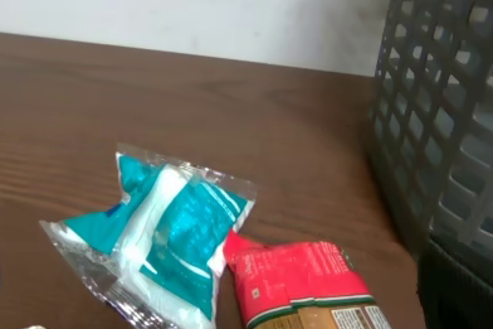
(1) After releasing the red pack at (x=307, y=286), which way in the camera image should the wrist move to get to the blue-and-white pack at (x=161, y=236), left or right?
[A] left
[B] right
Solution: A
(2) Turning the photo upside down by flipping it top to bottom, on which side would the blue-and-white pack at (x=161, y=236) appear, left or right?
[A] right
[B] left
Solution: B
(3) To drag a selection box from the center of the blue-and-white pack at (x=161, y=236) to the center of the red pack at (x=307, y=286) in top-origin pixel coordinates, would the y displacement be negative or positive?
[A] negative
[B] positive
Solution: B
